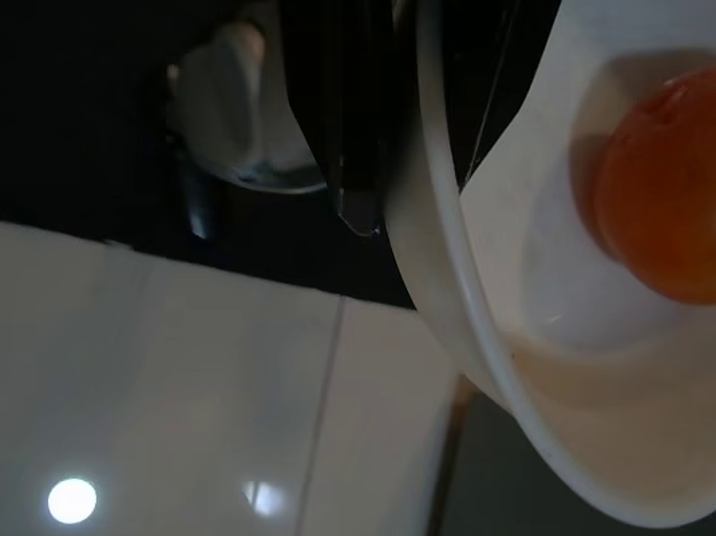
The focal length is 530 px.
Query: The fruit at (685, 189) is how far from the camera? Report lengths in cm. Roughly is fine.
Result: 12
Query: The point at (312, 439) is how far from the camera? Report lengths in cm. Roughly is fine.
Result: 66
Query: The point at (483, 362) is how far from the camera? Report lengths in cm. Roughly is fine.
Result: 7
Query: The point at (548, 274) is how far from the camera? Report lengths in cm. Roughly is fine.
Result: 14
